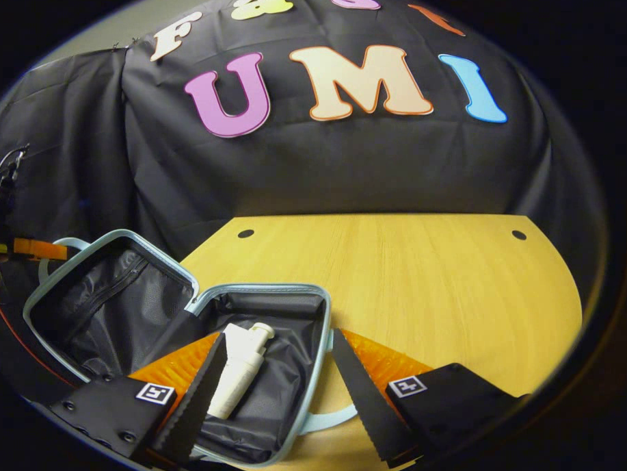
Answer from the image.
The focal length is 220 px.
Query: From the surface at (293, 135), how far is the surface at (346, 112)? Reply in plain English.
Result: Estimated: 19.1 centimetres.
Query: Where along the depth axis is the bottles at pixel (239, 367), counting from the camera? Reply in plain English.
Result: About 23.7 centimetres.
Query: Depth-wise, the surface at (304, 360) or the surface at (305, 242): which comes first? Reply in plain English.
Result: Pretty sure it's the surface at (304, 360).
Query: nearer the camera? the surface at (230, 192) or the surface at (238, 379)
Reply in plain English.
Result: The closer one is the surface at (238, 379).
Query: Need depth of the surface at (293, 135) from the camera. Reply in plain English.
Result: 63.7 centimetres.
